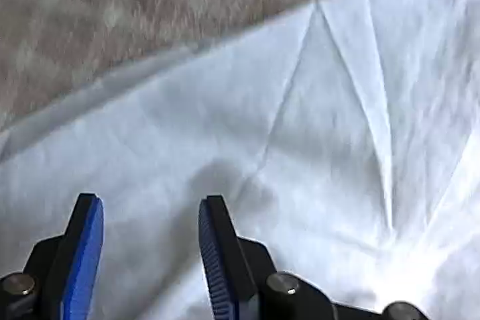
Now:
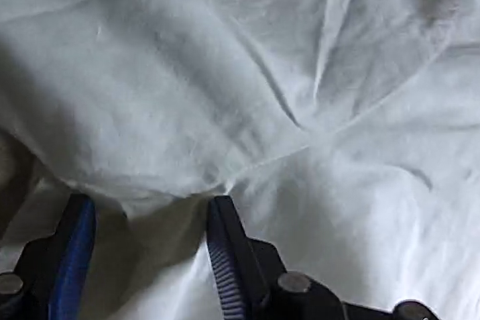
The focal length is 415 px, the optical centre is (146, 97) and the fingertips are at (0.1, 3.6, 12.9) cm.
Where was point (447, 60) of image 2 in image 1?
out of view
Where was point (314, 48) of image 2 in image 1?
[377, 181]
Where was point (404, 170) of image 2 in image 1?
out of view
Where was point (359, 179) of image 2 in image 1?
[454, 261]
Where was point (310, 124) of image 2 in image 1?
[397, 250]
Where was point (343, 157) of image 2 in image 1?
[435, 251]
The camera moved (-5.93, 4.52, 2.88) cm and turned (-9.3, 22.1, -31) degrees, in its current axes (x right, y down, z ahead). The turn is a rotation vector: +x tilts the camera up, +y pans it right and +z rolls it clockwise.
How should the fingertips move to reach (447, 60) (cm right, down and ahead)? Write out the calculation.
Same point in image 1: out of view, so can't triangulate
Depth ≈ 15.1 cm
Right of the camera ≈ 13.7 cm
Down from the camera ≈ -1.7 cm
Offset = (right, down, depth) - fingertips = (13.7, -1.7, 15.1) - (0.1, 3.6, 12.9) = (13.6, -5.3, 2.2) cm
If I closed now, would that point be between the fingertips? no
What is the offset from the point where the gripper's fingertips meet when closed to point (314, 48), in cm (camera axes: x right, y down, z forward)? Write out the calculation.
Same point in image 1: (377, 181)
Lens distortion: large, but it mostly cancels out here
Without the rotation = (377, 181) rotated by (9.3, -22.1, 31) degrees = (152, 163)
Disparity in x = 152 - 314 = -162 px
Pixels from centre = 152 - 146 = 6 px
Depth = (focal length · move right - pixels from centre · move ahead) / disparity = (415 · (-5.93) - 6 · 2.88) / (-162) = (-2460.95 - 17.28) / (-162) = -2478.23 / (-162) = 15.3 cm
Right of the camera ≈ 6.6 cm
Down from the camera ≈ -1.9 cm
Offset = (right, down, depth) - fingertips = (6.6, -1.9, 15.3) - (0.1, 3.6, 12.9) = (6.5, -5.5, 2.4) cm
If I closed now, would that point be between the fingertips? no
